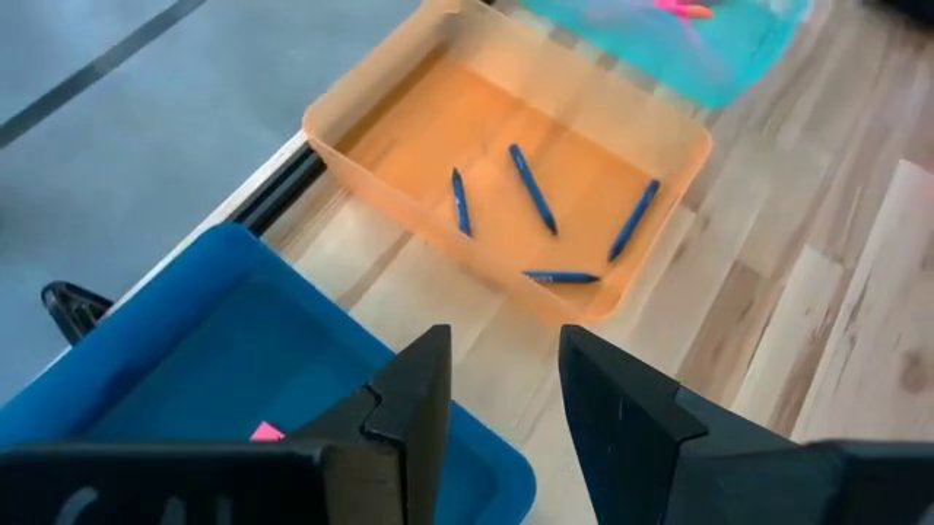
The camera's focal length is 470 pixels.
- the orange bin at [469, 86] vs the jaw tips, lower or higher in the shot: higher
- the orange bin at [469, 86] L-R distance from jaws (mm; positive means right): -13
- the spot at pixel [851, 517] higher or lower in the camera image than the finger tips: lower
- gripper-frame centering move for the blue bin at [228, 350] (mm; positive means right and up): (-183, -115)
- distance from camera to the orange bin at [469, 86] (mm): 437
